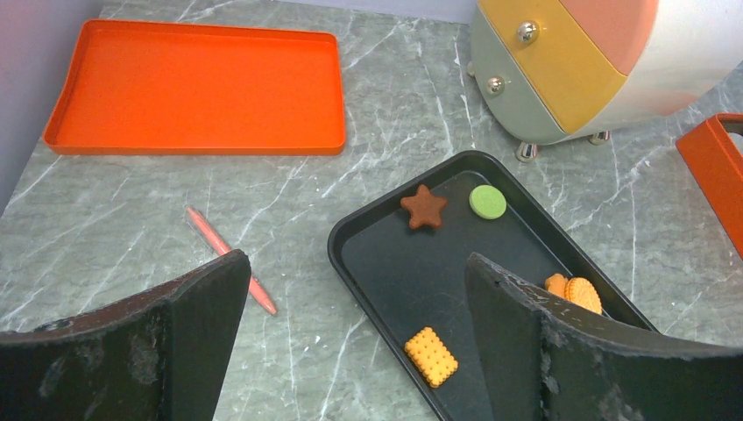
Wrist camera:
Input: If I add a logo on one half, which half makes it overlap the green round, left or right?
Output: Right
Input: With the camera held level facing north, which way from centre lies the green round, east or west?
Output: East
